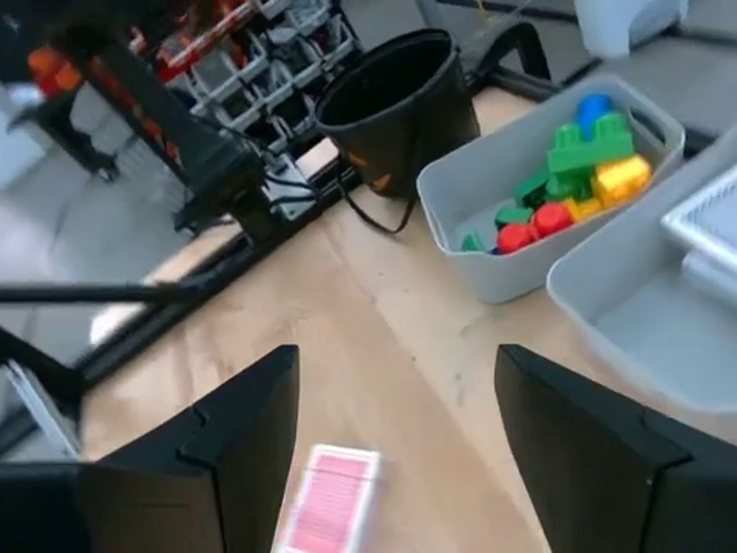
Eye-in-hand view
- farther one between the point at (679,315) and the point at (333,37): The point at (333,37)
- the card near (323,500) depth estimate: 38.7 centimetres
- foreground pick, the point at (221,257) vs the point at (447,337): The point at (447,337)
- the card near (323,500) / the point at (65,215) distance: 478.4 centimetres
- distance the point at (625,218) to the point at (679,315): 8.4 centimetres
